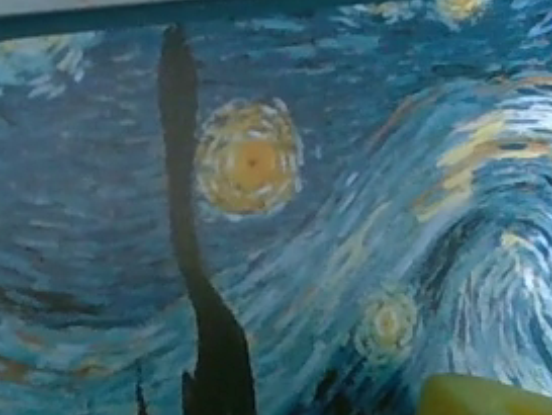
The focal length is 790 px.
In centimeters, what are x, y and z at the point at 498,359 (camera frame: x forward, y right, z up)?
(10.5, 2.7, -1.8)

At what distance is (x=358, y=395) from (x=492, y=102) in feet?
0.12

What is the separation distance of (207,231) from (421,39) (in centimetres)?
3.4

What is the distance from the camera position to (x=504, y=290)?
4.10 inches

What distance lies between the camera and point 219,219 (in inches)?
3.15

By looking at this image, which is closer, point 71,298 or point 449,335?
point 71,298

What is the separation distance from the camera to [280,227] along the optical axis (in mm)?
84

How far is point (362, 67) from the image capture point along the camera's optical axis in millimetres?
87

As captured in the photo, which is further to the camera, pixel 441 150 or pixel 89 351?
pixel 441 150

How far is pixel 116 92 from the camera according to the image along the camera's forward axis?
0.07 meters

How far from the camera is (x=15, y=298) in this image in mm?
70

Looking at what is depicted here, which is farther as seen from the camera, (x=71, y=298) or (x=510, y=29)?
(x=510, y=29)

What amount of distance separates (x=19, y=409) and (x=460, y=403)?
0.04 metres

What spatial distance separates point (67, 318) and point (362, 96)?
39 millimetres

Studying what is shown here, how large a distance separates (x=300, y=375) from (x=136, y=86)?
3.6cm

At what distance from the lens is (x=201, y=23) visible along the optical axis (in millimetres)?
76

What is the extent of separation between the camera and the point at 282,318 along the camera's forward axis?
0.09m

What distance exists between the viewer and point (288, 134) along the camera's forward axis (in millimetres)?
83

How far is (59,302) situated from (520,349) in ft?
0.20

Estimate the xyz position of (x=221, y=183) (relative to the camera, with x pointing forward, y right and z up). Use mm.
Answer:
(80, -6, 2)

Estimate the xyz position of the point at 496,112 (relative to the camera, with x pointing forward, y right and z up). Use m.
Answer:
(0.100, 0.026, 0.012)
